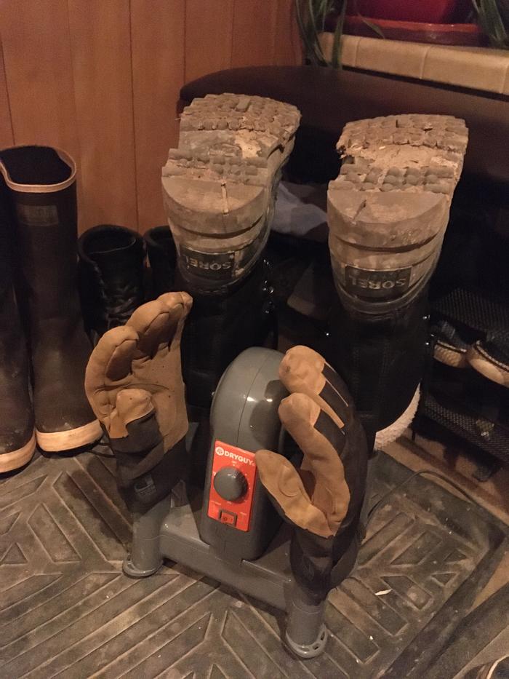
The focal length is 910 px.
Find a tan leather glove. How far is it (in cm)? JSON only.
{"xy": [319, 471], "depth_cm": 82.1}
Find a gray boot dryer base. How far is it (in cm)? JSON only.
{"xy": [225, 540], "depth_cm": 95.3}
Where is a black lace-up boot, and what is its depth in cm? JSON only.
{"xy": [110, 276], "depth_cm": 121.4}
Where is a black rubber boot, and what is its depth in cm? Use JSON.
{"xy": [388, 257], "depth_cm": 83.4}
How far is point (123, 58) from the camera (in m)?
1.191
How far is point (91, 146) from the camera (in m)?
1.218
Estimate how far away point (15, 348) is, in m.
1.170
